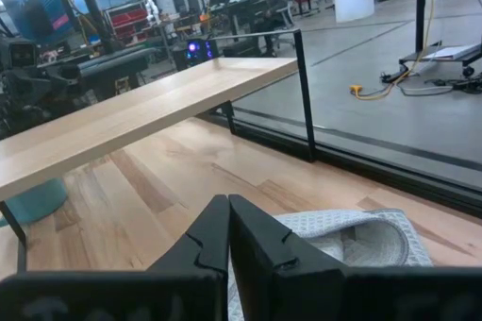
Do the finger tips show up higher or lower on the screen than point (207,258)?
higher
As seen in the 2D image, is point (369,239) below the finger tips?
yes
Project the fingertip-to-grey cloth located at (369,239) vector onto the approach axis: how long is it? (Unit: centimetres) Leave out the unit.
11.6
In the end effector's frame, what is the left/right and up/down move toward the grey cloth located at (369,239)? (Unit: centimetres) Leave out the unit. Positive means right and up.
[+13.2, -10.0]
